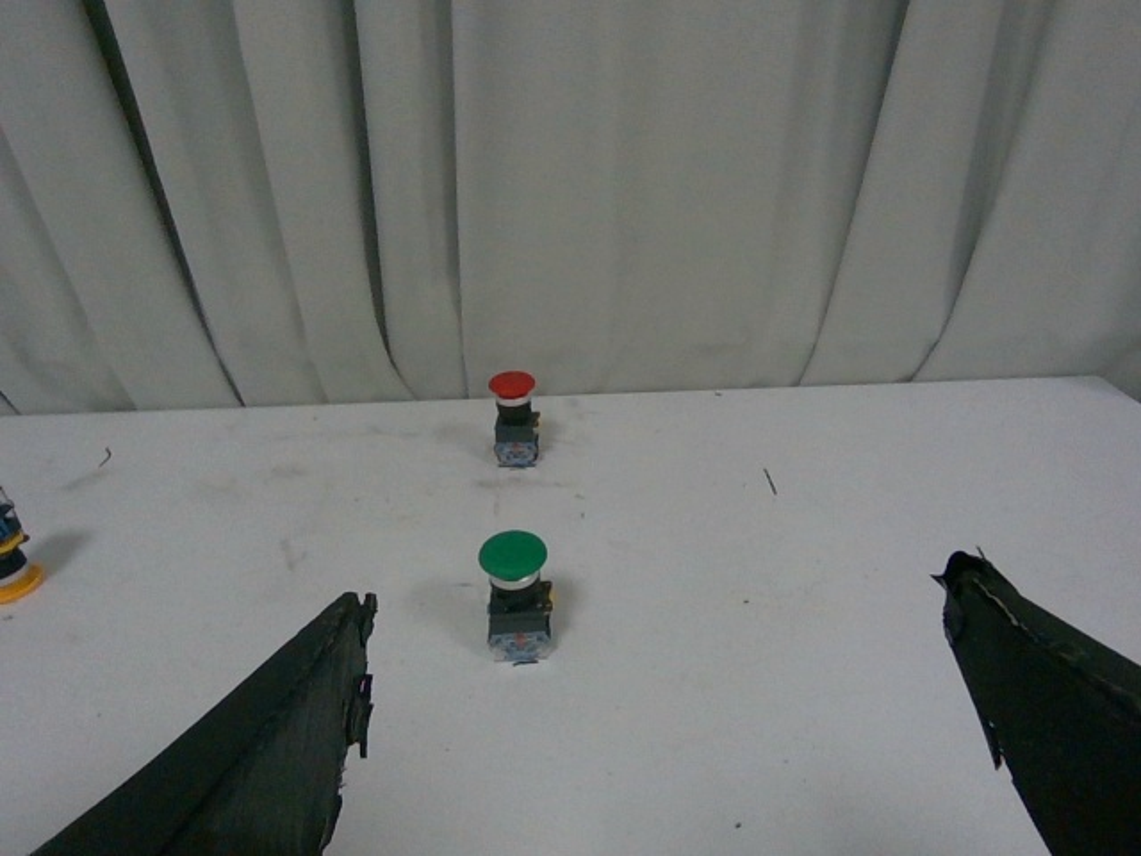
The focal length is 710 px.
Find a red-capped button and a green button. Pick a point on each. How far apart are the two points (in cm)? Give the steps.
Red-capped button: pixel (508, 384), depth ~ 58.2 cm
Green button: pixel (512, 553), depth ~ 39.9 cm
Gap across the image ~ 11.0 cm
Depth gap = 58.2 - 39.9 = 18.3 cm
Total distance = sqrt(gap across the image**2 + depth gap**2) = sqrt(11.0**2 + 18.3**2) = 21.4 cm
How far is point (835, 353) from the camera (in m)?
0.693
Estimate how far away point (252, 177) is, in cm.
57.9
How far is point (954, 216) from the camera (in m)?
0.607
